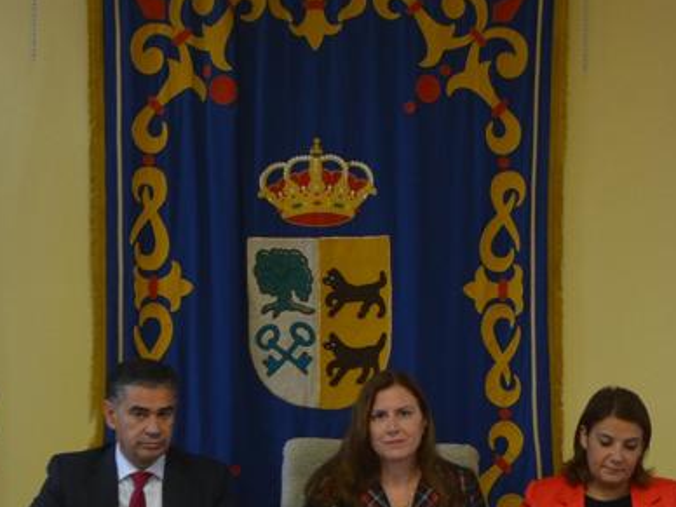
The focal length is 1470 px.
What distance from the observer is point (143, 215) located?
5.12 metres

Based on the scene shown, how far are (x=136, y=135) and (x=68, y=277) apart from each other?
546mm

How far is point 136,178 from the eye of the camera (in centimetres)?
512

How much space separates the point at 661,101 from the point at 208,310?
179 cm

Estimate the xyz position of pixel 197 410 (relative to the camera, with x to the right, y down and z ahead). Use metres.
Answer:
(-0.48, 0.54, 5.07)

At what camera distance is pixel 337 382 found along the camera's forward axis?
5.14 metres

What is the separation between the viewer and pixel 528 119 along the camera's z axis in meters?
5.24

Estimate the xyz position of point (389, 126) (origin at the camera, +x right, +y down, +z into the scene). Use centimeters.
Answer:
(18, -44, 521)

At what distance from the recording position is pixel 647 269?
17.3 ft

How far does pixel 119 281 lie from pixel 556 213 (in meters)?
1.55

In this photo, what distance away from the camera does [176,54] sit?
5.14 metres

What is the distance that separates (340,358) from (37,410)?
3.48 feet

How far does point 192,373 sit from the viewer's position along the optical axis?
16.7 feet

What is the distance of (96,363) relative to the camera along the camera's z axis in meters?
5.07

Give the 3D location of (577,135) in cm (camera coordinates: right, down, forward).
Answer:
(86, -42, 529)

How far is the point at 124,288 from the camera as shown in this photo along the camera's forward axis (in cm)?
508

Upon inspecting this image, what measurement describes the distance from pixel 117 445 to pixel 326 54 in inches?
65.3

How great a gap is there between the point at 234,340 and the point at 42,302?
68cm
